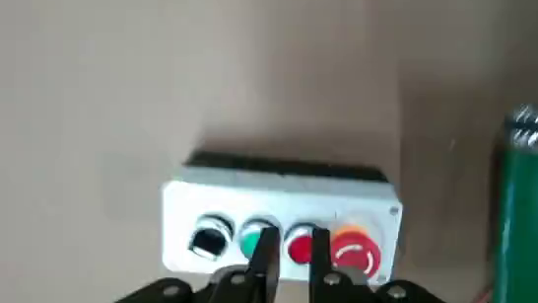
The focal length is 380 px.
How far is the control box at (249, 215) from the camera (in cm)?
27.2
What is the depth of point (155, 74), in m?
0.309
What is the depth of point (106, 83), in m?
0.309
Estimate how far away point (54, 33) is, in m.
0.296
